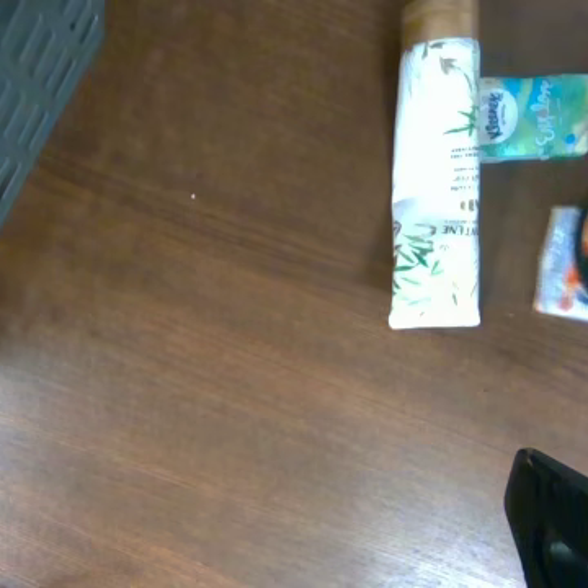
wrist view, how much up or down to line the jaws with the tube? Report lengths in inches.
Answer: 0.6 up
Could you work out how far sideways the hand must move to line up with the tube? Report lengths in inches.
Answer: 4.6 right
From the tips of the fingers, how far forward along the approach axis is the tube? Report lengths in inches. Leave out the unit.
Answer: 10.7
